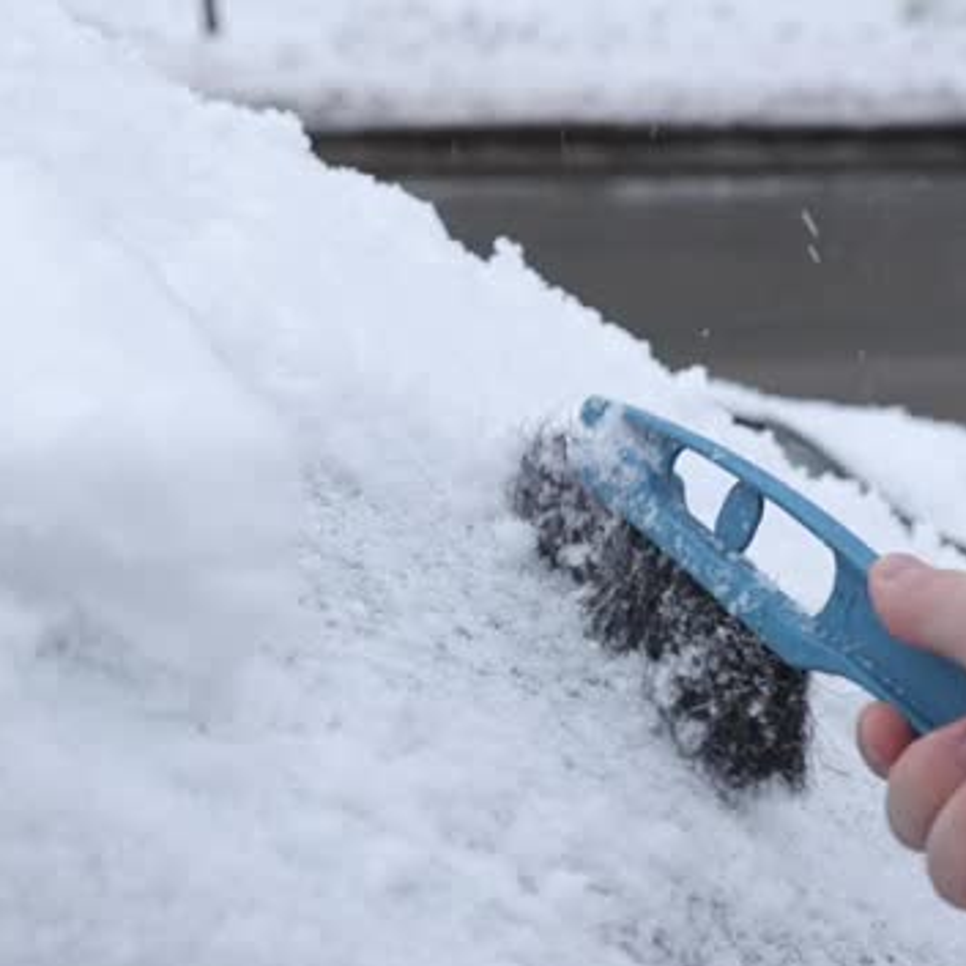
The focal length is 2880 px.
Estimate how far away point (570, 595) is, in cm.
130.9
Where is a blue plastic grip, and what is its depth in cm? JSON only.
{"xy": [767, 611], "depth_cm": 122.7}
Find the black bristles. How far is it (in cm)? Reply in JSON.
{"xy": [671, 633], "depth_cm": 127.3}
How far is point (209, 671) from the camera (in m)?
1.046
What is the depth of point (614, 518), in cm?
129.9
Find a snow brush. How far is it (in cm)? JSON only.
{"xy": [732, 606], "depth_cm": 123.8}
